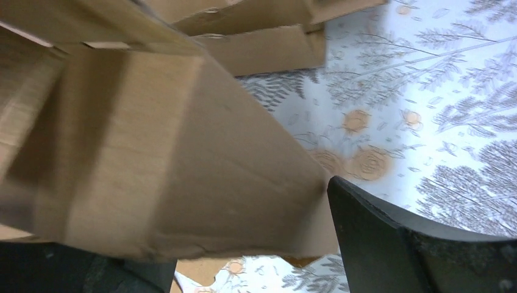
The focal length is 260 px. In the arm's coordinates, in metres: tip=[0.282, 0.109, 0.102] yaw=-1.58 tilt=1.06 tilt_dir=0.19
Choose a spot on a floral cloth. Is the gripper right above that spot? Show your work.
Floral cloth: pixel (401, 115)
Where the gripper would land: (259, 181)
Gap right in the picture ≈ 0.090 m
Gap up in the picture ≈ 0.057 m
Picture right, in the arm's axes = (cos(yaw), sin(yaw)) = (cos(-1.58), sin(-1.58)) = (-0.009, -1.000)
Picture up, in the arm's axes = (-sin(yaw), cos(yaw)) = (1.000, -0.009)
Move = gap right · picture right + gap up · picture up = 0.090 · (-0.009, -1.000) + 0.057 · (1.000, -0.009) = (0.056, -0.091) m
Target = tip + move = (0.282, 0.109) + (0.056, -0.091) = (0.338, 0.018) m
Length of the move = √(0.056² + (-0.091)²) = 0.107 m
Lined up (within 0.02 m)? 0.107 ≥ 0.02, so no
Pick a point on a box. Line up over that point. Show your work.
Box: pixel (236, 21)
Where the gripper would land: (259, 181)
Gap right in the picture ≈ -0.024 m
Gap up in the picture ≈ 0.118 m
Picture right, in the arm's axes = (cos(yaw), sin(yaw)) = (cos(-1.58), sin(-1.58)) = (-0.009, -1.000)
Picture up, in the arm's axes = (-sin(yaw), cos(yaw)) = (1.000, -0.009)
Move = gap right · picture right + gap up · picture up = -0.024 · (-0.009, -1.000) + 0.118 · (1.000, -0.009) = (0.118, 0.023) m
Target = tip + move = (0.282, 0.109) + (0.118, 0.023) = (0.400, 0.132) m
Length of the move = √(0.118² + 0.023²) = 0.120 m
Already lined up (within 0.02 m)? 0.120 ≥ 0.02, so no
